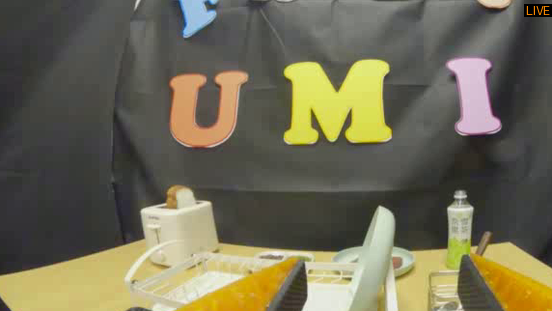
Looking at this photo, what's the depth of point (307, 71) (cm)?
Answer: 98.9cm
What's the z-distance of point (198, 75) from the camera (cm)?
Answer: 107.9cm
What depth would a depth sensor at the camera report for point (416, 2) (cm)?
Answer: 90.4cm
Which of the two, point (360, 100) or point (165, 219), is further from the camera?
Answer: point (360, 100)
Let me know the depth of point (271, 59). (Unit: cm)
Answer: 101.7cm
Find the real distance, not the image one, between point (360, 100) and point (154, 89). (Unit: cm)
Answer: 77.3cm
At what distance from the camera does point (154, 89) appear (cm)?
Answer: 111.2cm
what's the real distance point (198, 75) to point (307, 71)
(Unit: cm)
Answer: 40.0cm
